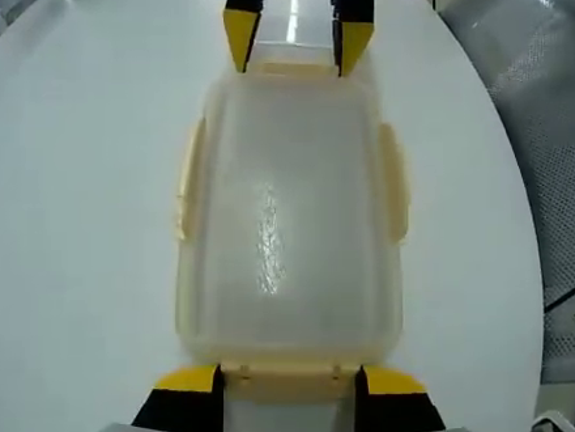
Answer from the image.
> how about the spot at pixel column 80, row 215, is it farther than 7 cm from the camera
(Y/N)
Y
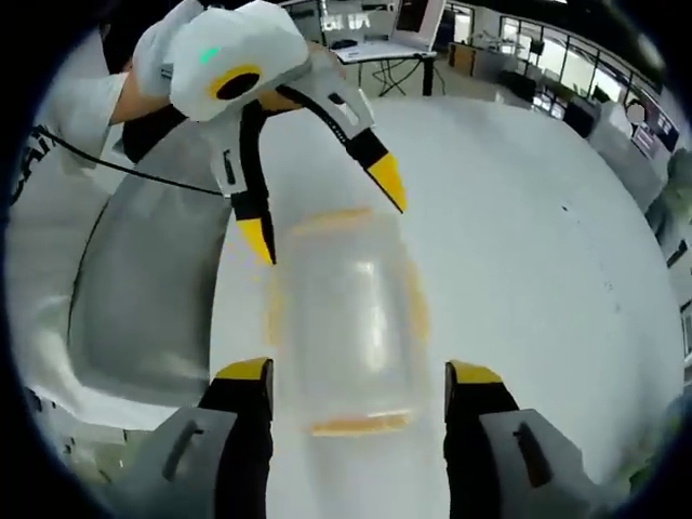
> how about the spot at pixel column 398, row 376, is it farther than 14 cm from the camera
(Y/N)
Y
